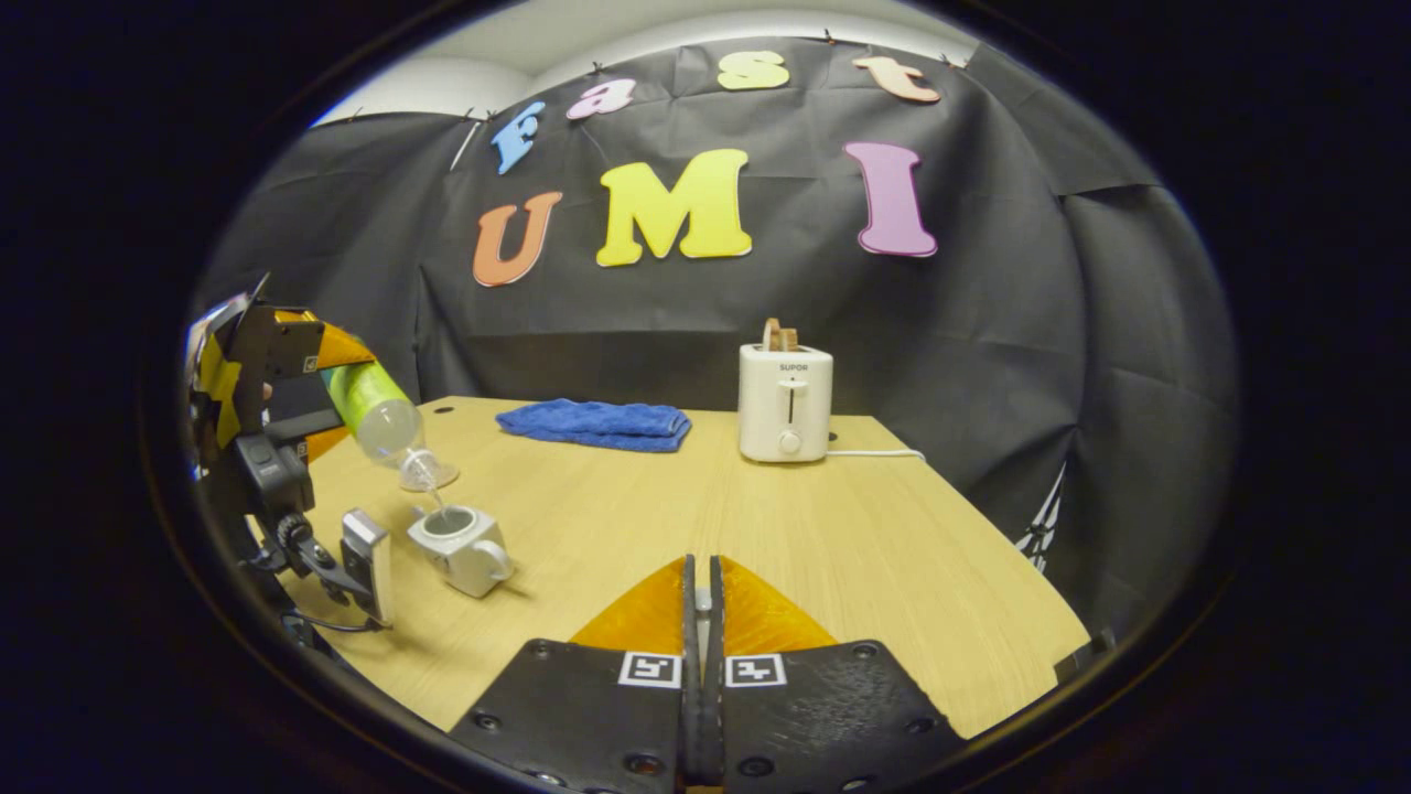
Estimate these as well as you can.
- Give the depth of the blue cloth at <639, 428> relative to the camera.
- About 55.0 cm.
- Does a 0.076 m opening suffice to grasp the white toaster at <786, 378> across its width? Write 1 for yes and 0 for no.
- 0
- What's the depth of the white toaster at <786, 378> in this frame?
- Roughly 44.1 cm.
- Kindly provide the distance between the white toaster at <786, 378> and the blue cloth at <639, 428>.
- Just about 24.9 cm.
